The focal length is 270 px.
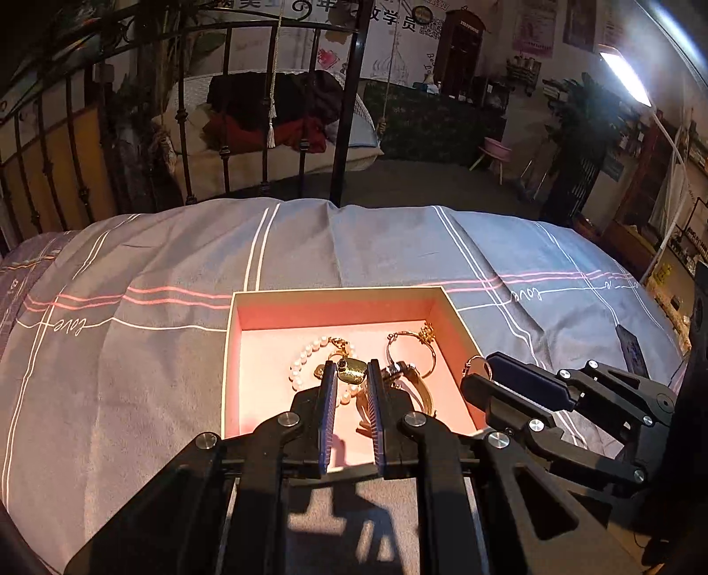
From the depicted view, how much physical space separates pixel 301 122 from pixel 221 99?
451 mm

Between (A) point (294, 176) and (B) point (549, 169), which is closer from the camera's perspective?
(A) point (294, 176)

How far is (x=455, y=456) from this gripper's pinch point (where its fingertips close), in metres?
0.075

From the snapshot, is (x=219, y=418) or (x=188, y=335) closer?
(x=219, y=418)

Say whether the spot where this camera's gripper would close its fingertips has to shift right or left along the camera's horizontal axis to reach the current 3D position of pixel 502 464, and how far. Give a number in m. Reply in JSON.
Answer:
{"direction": "right", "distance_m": 0.041}

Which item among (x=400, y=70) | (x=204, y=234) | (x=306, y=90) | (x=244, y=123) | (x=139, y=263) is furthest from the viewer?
(x=400, y=70)

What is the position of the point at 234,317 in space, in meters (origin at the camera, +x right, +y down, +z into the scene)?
(-0.098, 0.016, 0.211)

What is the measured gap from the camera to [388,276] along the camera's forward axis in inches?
12.97

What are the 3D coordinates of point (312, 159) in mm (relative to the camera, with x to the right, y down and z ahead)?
(-192, -647, 1143)

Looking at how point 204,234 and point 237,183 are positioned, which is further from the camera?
point 237,183

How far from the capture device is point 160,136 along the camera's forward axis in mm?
772

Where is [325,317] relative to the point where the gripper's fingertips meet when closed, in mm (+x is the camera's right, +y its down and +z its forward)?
(-26, -17, 124)

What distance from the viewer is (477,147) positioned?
243.1 cm

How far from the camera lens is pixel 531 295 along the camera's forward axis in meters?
0.336

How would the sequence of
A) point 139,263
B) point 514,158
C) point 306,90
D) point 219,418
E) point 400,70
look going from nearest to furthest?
point 219,418
point 139,263
point 306,90
point 400,70
point 514,158

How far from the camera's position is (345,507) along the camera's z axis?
145 millimetres

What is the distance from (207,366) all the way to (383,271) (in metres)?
0.228

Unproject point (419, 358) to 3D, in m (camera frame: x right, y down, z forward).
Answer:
(0.064, 0.059, 0.254)

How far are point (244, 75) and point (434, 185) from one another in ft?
5.211

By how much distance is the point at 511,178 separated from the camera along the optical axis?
2498mm

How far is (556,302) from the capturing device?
33.0cm

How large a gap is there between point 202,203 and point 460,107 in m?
2.759

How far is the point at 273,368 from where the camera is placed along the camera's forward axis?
22.2 cm

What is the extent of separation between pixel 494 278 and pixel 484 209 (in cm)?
180.4

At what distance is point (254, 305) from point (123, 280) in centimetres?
19.7

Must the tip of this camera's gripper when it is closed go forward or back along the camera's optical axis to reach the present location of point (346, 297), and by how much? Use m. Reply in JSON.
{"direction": "forward", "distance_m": 0.113}

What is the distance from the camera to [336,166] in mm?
772
